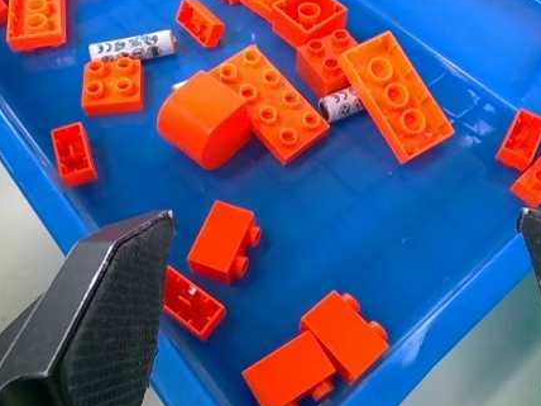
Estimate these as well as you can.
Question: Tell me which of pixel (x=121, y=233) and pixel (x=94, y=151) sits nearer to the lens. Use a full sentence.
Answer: The nearer to the camera, of pixel (x=121, y=233) and pixel (x=94, y=151), is pixel (x=121, y=233).

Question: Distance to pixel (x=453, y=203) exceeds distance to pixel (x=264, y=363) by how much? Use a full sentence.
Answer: The additional distance from the camera to pixel (x=453, y=203), beyond pixel (x=264, y=363), is 5.1cm.

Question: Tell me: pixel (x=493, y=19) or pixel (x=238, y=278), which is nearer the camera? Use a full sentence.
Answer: The nearer to the camera, of pixel (x=493, y=19) and pixel (x=238, y=278), is pixel (x=238, y=278).

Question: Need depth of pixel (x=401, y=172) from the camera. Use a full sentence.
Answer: Measured from the camera, pixel (x=401, y=172) is 23.3cm away.

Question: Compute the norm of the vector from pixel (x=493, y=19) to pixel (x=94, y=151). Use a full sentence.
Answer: Pixel (x=493, y=19) and pixel (x=94, y=151) sit about 20.2cm from each other.

